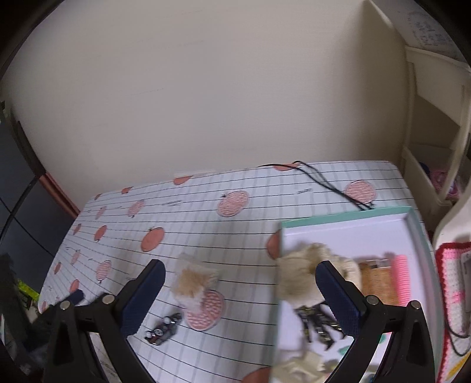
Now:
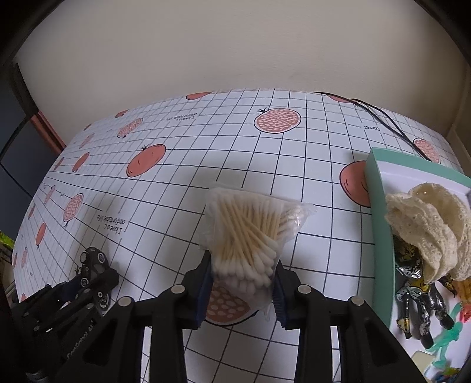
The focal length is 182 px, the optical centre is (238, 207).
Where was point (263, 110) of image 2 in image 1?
[224, 195]
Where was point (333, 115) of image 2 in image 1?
[274, 188]
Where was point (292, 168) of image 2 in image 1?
[236, 242]
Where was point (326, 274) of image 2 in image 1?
[250, 303]
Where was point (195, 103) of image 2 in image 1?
[180, 189]
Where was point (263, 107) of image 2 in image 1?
[224, 192]
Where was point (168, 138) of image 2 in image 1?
[165, 222]
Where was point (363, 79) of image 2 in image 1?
[307, 137]
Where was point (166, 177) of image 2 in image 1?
[167, 253]
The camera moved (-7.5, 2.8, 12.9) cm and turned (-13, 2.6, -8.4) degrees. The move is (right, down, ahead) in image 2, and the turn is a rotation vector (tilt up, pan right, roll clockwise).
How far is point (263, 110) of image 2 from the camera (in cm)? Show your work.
Same point in image 1: (224, 195)
Lens distortion: too large to triangulate
Depth by eye ~ 24.6 cm
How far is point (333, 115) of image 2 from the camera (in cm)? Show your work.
Same point in image 1: (274, 188)
Lens distortion: too large to triangulate
Depth by eye ~ 21.7 cm
